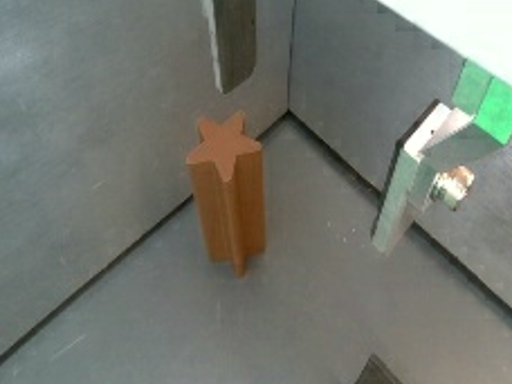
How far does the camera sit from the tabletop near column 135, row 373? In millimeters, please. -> ~279 millimeters
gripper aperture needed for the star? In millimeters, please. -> ~52 millimeters
